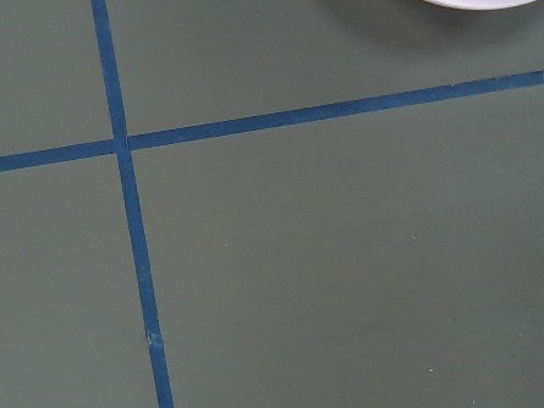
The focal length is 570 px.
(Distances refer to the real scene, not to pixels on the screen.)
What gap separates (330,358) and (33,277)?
210 mm

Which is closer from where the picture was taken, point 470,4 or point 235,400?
point 470,4

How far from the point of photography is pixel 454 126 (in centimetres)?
39.9

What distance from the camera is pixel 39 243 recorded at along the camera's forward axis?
0.39 metres

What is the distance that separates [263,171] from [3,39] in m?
0.20

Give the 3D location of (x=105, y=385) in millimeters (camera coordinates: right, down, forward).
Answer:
(-113, 123, 391)

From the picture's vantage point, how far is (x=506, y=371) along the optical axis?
40.7cm

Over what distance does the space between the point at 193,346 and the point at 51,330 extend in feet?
0.32

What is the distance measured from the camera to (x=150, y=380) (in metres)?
0.39

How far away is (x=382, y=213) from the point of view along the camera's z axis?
398 mm

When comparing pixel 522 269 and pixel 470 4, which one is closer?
pixel 470 4

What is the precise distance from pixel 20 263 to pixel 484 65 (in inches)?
13.74

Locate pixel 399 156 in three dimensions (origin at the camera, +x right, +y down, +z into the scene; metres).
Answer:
(0.089, -0.033, 0.397)

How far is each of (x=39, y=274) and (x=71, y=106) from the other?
115 millimetres

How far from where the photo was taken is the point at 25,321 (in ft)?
1.27

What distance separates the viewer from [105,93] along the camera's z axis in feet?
1.26

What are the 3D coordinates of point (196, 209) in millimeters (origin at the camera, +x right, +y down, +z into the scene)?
(-52, 4, 391)

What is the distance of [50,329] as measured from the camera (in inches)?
15.29

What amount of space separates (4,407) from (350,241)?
0.26 metres

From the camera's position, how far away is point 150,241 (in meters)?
0.39
